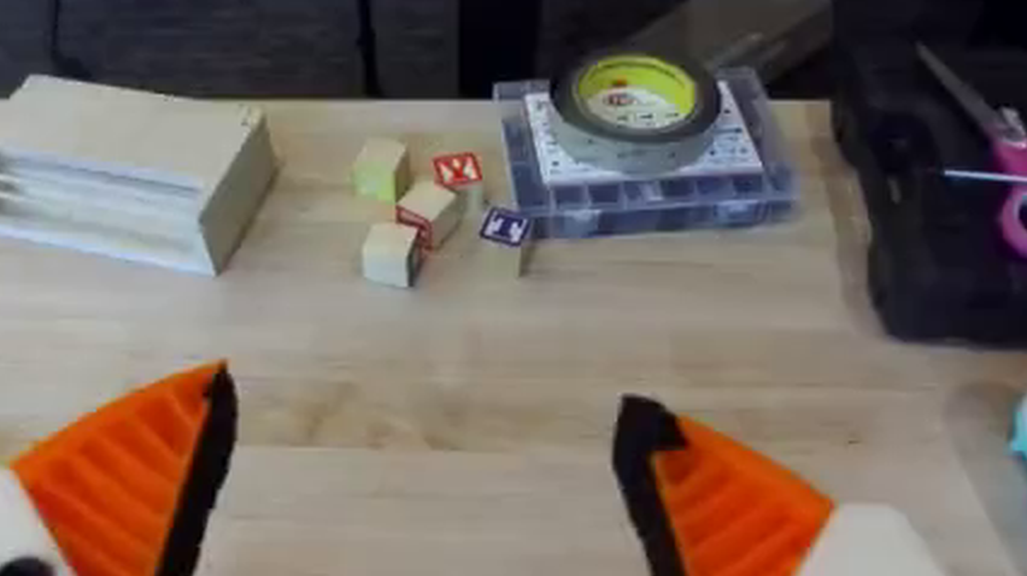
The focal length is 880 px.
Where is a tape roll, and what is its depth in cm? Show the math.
Pixel: (637, 100)
Opposite edges: (555, 109), (719, 109)
Apparent span = 719 − 555 = 164 px
True span ≈ 10.7 cm
Depth = focal length × true span / apparent span = 880 × 10.7 / 164 = 57.4 cm
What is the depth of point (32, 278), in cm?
59.3
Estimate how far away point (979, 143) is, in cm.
55.0
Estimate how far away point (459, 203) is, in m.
0.59
